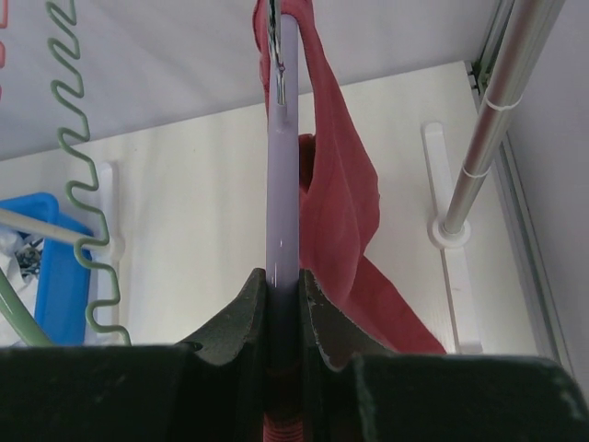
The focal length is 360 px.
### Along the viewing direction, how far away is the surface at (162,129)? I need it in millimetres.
755 millimetres

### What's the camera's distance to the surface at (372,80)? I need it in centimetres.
66.6 centimetres

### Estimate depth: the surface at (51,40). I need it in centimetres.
52.6 centimetres

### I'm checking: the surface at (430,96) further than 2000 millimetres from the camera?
No

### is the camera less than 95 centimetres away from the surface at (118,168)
Yes

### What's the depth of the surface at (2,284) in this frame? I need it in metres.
0.190 metres

